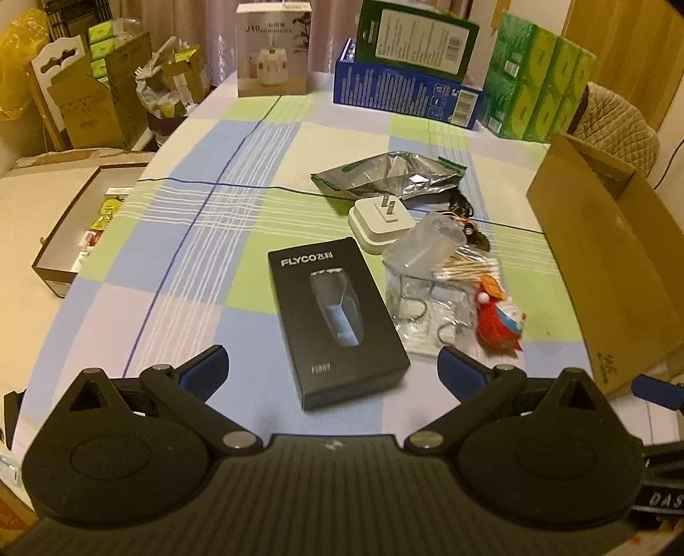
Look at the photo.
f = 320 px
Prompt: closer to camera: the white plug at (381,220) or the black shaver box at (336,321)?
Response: The black shaver box, by the look of it.

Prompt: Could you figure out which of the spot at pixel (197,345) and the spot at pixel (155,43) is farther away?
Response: The farther one is the spot at pixel (155,43).

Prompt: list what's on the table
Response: A black FLYCO box, a white plug adapter, a silver foil packet, clear plastic containers, cotton swabs, a small red toy and several cartons.

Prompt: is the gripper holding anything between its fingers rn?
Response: No, it's empty.

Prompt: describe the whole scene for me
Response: A table with a pastel checked cover holds a few small items in the middle, with cartons along the back and an open cardboard box on the right. More boxes and bags sit on the left side of the room, and a curtain hangs behind. The black gripper fingers reach in from the bottom edge.

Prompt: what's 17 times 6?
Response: 17 times 6 is 102.

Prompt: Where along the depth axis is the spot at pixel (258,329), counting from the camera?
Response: 10.6 inches, roughly.

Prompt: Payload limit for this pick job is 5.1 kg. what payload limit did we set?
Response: 5.1 kg

